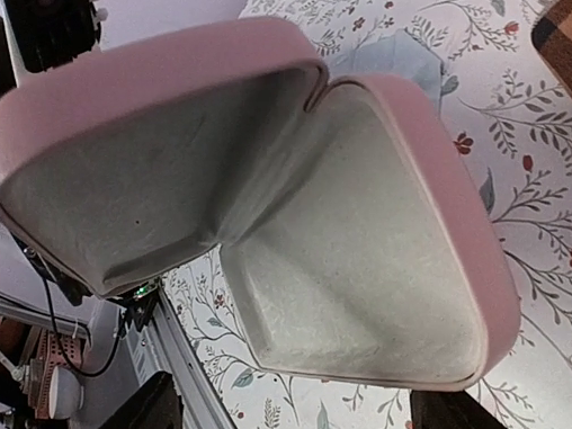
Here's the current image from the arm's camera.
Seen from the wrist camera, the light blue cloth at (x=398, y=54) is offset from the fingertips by 9 cm right.
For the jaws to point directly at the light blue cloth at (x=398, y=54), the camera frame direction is up.
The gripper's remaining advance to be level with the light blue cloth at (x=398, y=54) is 25 cm.
